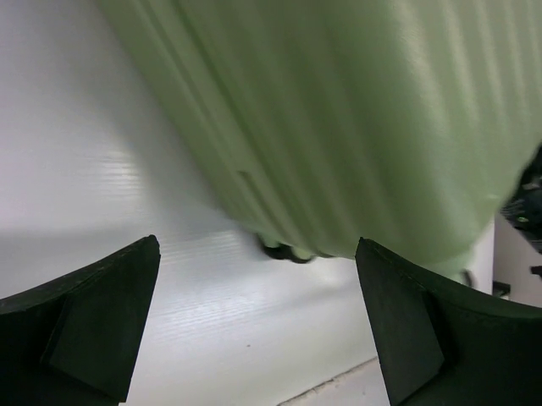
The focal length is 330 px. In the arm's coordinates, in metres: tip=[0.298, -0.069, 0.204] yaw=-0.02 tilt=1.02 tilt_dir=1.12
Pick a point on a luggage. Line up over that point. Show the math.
Luggage: pixel (409, 134)
Going straight down, the gripper lands at: (148, 226)
Gap right in the picture ≈ 0.048 m
Gap up in the picture ≈ 0.047 m
Picture right, in the arm's axes = (cos(yaw), sin(yaw)) = (cos(-0.02), sin(-0.02)) = (1.000, -0.020)
Picture up, in the arm's axes = (-sin(yaw), cos(yaw)) = (0.020, 1.000)
Move = gap right × picture right + gap up × picture up = 0.048 × (1.000, -0.020) + 0.047 × (0.020, 1.000) = (0.049, 0.046) m
Target = tip + move = (0.298, -0.069) + (0.049, 0.046) = (0.347, -0.023) m
Distance to move = √(0.049² + 0.046²) = 0.067 m
Already lined up (within 0.02 m)? 0.067 ≥ 0.02, so no
